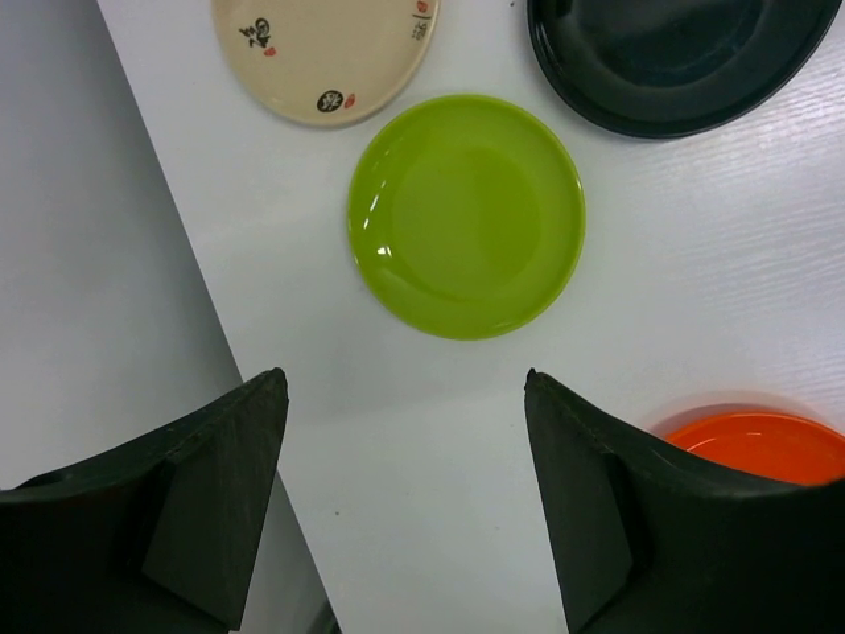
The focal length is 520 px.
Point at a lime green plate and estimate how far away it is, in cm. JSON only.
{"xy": [468, 221], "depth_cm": 33.2}
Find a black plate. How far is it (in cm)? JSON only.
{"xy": [655, 69], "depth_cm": 28.0}
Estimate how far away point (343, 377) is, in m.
0.393
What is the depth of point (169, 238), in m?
0.453
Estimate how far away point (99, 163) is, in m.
0.407
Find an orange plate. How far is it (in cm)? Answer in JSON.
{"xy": [784, 448], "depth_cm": 31.6}
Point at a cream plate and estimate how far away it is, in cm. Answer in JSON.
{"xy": [324, 62], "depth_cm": 33.3}
